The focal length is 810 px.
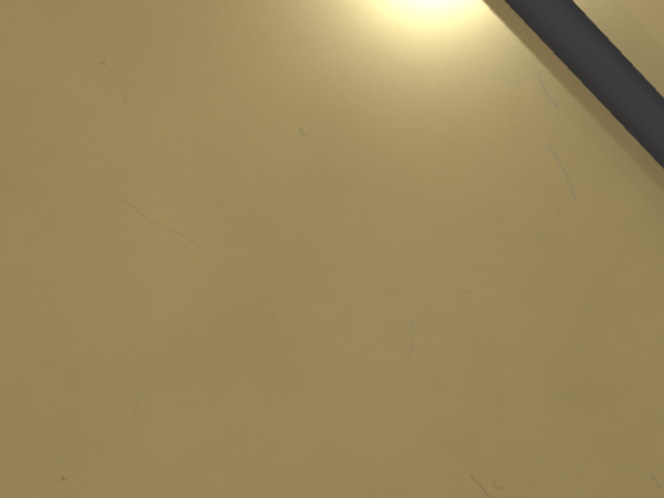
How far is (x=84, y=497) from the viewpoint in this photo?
204 mm

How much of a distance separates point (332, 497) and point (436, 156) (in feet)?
0.30

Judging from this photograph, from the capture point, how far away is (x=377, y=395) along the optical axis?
0.20 meters

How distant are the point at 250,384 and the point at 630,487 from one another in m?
0.10

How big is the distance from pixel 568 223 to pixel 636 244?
19mm

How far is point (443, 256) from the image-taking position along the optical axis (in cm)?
20.3

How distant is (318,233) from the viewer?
20.2cm

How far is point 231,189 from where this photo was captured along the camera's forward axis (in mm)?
201

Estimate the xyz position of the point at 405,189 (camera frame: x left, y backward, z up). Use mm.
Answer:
(-18, -202, 15)

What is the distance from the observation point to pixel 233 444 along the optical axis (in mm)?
205

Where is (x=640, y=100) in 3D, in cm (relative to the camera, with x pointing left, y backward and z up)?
(-7.2, -19.1, 3.5)

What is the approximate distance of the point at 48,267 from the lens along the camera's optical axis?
0.20 meters

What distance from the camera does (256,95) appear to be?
0.654 ft
